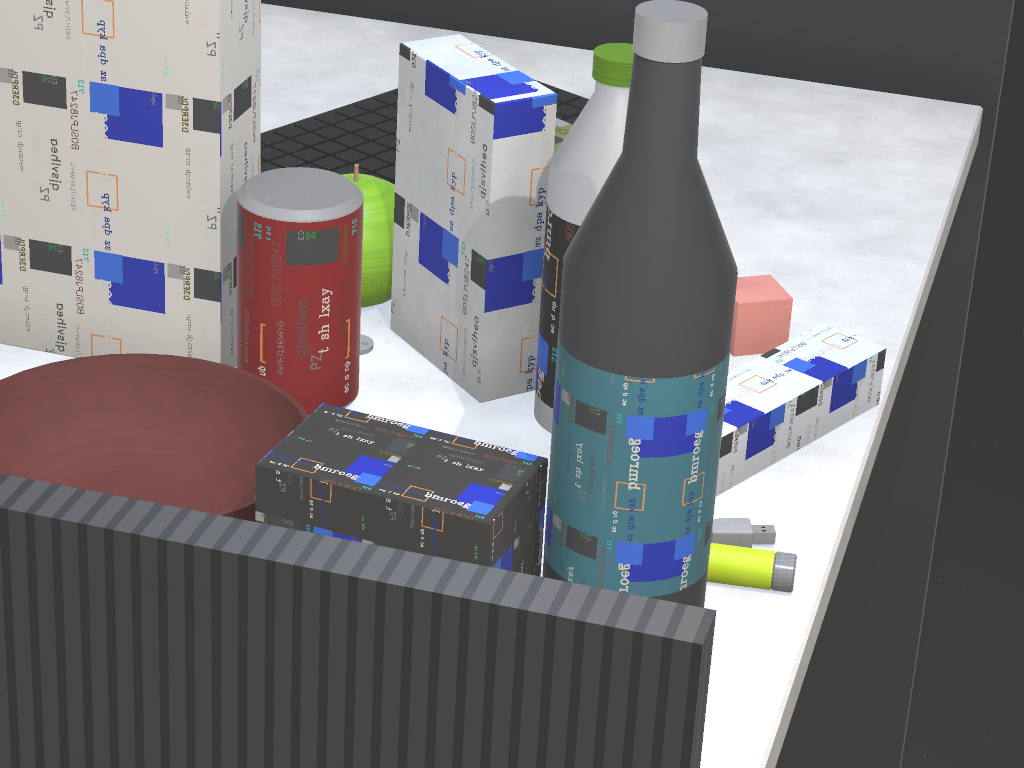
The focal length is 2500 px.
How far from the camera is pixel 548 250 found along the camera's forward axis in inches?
51.28

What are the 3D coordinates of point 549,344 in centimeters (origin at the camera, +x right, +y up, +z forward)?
(2.0, 2.1, 132.0)

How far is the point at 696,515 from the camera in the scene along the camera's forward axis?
1.114 meters

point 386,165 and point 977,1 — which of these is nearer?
point 386,165

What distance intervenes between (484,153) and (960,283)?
0.680 meters

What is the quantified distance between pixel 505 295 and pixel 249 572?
23.17 inches

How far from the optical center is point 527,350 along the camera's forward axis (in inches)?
53.81

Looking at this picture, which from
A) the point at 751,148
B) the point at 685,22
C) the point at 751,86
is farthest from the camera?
the point at 751,86

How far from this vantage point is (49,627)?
0.799 m

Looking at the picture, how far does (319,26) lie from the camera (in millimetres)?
1903

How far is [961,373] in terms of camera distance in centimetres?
293.3

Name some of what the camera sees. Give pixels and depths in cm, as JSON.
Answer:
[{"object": "bowl", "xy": [145, 428], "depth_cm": 128.9}, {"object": "bottle", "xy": [644, 343], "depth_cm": 106.2}]

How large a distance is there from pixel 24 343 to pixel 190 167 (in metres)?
0.158

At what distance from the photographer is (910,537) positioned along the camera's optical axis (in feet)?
6.526

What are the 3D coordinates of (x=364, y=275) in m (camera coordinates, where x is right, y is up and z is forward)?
(-0.084, 0.062, 1.425)

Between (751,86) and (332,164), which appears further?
(751,86)

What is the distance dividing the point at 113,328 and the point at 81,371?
8.9 cm

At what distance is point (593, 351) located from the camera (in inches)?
42.23
